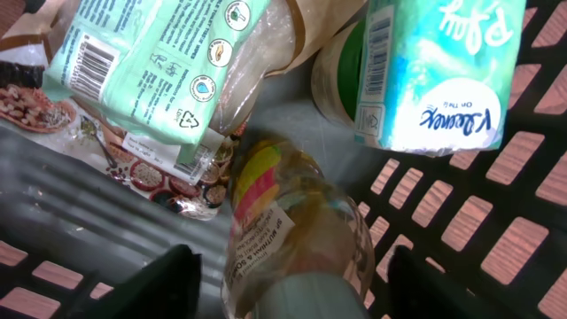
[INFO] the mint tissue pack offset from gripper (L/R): right 5.7 centimetres
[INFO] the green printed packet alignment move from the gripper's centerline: left 7.3 centimetres, then up 5.1 centimetres
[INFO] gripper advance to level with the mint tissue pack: 4.3 centimetres
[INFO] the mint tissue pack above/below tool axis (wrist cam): up 5.8 centimetres
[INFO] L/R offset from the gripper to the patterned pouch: left 9.7 centimetres
